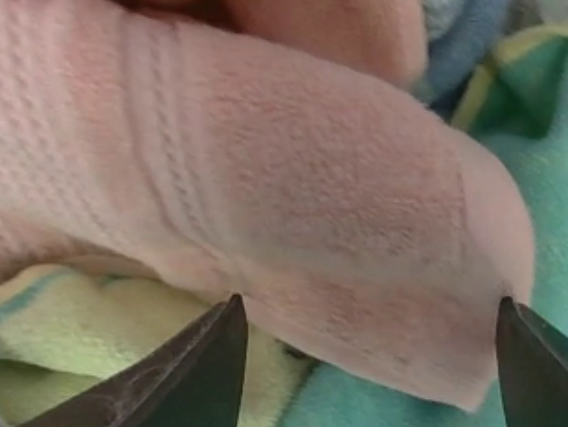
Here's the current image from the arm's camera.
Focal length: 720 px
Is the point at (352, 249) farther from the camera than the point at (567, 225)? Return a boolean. False
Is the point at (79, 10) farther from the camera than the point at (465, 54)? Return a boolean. False
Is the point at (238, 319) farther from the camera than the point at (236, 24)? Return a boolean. False
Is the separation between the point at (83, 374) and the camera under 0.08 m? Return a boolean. False
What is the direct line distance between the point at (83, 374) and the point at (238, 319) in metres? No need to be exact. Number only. 0.05
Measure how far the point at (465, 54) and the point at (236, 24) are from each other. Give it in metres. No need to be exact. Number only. 0.07
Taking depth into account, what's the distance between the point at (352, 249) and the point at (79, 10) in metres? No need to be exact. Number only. 0.06
